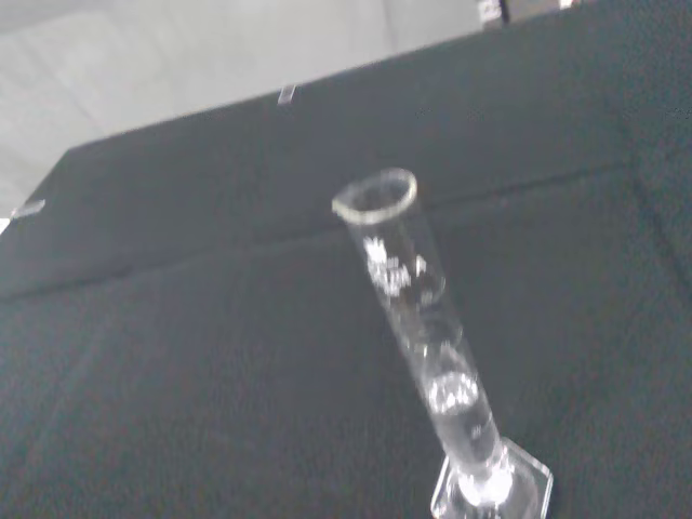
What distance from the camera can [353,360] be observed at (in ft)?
1.455

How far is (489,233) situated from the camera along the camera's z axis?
0.499 meters

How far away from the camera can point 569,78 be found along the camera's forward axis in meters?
0.636

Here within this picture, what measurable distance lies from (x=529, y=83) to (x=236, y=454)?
452mm

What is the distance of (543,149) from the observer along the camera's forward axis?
0.558 meters

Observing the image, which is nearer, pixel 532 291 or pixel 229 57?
pixel 532 291

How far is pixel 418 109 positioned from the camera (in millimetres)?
687

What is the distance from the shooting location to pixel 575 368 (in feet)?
1.252

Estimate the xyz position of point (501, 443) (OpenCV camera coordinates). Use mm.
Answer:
(71, 85, 309)

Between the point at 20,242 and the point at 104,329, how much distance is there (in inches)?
10.38

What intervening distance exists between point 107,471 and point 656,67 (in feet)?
1.838

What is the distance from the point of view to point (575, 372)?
1.244 feet

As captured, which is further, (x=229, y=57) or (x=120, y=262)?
(x=229, y=57)

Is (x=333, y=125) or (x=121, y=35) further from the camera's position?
(x=121, y=35)

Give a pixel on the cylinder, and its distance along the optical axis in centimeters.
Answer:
(422, 324), 24.6 centimeters

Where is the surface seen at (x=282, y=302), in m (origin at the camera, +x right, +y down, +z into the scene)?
(-0.052, 0.033, 0.517)

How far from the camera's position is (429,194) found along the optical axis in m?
0.564

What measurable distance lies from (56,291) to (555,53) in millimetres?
553
